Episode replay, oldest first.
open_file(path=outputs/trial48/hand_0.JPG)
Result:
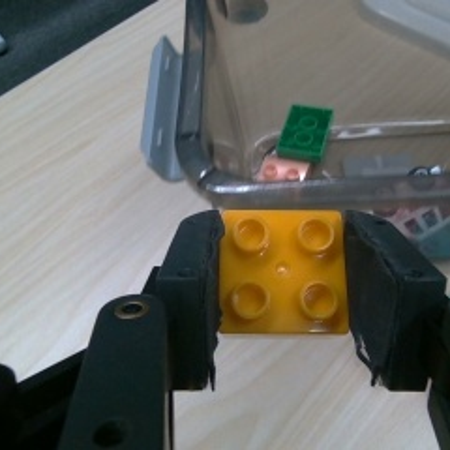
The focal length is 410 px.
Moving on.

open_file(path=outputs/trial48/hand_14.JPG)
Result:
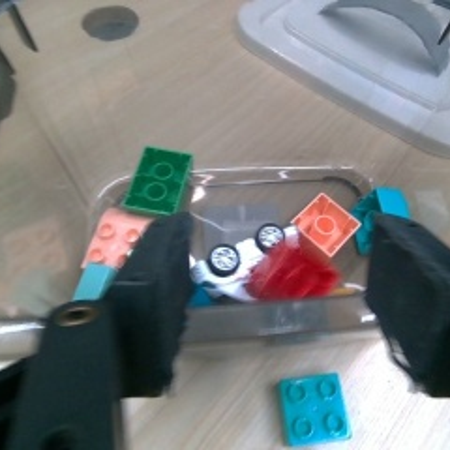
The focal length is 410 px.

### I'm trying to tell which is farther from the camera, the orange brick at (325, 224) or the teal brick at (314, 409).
orange brick

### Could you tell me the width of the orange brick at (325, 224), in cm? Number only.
3.3

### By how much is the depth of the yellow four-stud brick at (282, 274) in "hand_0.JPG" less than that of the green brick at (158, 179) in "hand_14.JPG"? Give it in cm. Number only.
15.0

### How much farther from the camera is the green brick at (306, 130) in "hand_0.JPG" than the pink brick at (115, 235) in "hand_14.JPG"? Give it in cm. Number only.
5.4

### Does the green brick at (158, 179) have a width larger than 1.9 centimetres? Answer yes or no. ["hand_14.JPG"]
yes

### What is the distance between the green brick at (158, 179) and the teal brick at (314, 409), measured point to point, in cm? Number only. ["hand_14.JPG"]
16.0

